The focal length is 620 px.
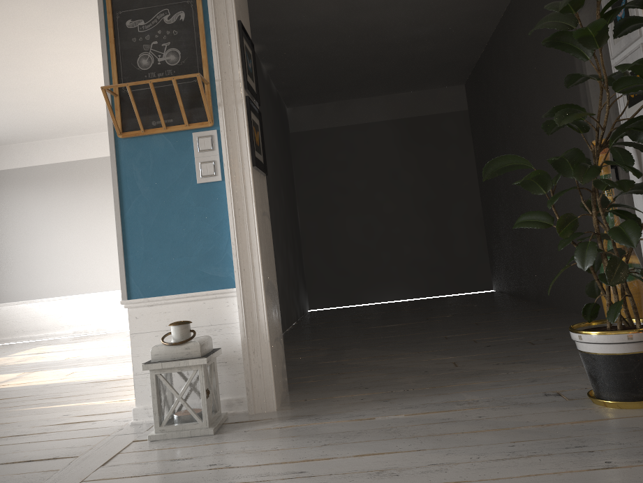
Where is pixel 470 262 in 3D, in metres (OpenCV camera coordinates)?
(2.13, 0.30, 8.86)

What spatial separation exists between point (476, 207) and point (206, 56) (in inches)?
255

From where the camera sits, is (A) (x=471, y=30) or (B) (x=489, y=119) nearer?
(A) (x=471, y=30)

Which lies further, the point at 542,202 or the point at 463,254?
the point at 463,254

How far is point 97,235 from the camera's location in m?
9.30

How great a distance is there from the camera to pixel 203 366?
2706 millimetres

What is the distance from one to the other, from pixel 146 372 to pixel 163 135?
3.84 ft

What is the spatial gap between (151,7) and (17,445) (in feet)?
7.21

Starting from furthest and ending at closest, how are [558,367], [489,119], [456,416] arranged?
[489,119]
[558,367]
[456,416]

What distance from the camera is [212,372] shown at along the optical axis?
2858 mm

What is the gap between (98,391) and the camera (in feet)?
13.4

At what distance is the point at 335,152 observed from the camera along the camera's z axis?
29.7 feet

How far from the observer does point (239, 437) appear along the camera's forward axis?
2580 mm

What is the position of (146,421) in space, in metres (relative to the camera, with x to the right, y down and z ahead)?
(-0.84, 0.86, 3.02)

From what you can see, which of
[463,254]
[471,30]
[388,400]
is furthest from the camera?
[463,254]

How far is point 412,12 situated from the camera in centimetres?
596

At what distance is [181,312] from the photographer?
3.05 meters

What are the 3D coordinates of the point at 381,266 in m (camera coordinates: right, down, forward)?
(0.87, 0.36, 8.96)

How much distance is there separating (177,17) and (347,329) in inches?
145

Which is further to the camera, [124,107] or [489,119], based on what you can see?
[489,119]

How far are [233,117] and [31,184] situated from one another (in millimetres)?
7534

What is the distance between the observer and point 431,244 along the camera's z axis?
8907 mm

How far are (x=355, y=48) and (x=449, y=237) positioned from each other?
3.29 meters
